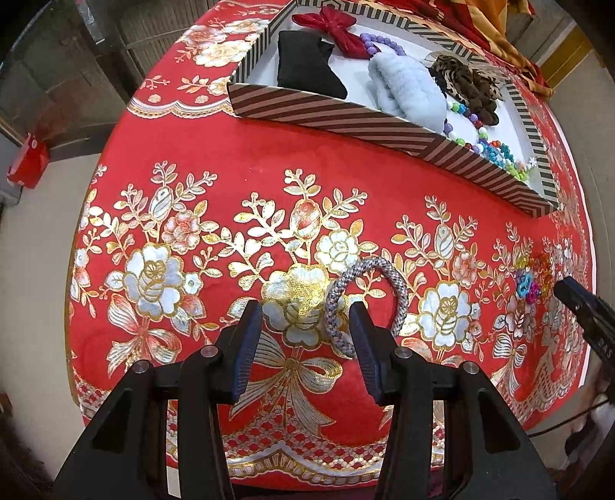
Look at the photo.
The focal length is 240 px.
Prompt: what is distance of the point at (320, 62) to the camera
Don't use digits.
Response: Fourteen centimetres.

Prompt: What is the depth separation between the point at (473, 370) and the point at (223, 128), the farther of the two? Don't use digits.
Response: Ten centimetres.

Prompt: Check: the point at (483, 251) nearer than 7 centimetres to camera?
Response: No.

Prompt: what is distance of the point at (471, 284) to the camera
Don't use digits.
Response: Fifteen centimetres.

